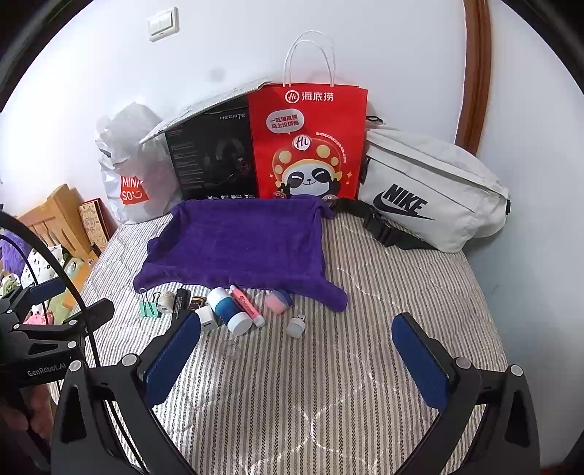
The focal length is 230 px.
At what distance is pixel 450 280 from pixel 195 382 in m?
0.471

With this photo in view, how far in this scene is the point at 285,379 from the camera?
25.9 centimetres

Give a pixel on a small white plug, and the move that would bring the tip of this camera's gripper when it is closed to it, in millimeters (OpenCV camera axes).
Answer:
(295,325), offset (-2, 71, 170)

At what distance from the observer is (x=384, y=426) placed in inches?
7.93

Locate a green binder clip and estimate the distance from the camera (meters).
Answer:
(149, 309), 0.322 meters

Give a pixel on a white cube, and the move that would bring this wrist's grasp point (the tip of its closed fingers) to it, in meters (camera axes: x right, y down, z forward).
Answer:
(207, 319), offset (-0.131, 0.067, 0.170)

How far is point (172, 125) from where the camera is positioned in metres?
0.323

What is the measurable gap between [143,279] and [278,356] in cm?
29.1

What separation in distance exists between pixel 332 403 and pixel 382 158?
0.442 metres

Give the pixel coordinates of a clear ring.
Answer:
[230, 349]

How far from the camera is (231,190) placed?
1.709 feet

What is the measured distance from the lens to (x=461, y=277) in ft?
1.180

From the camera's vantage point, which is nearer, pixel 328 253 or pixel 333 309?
pixel 333 309

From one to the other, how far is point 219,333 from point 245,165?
0.355 metres

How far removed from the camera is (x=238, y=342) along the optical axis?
300mm

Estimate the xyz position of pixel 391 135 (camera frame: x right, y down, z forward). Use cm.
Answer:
(19.0, -22.6, 38.1)

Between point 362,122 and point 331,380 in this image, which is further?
point 362,122

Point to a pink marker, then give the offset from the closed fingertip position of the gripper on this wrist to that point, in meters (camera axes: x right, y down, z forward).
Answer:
(247, 305), offset (-0.077, 0.051, 0.202)

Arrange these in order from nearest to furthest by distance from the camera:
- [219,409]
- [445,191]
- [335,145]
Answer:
[219,409] < [445,191] < [335,145]

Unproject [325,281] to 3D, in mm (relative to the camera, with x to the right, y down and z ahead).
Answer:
(43, 50, 333)

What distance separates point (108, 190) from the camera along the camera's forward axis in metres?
0.432

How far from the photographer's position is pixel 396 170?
1.321 feet

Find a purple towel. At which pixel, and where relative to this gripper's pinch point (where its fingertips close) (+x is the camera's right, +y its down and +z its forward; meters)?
[240,245], offset (-0.112, -0.042, 0.304)
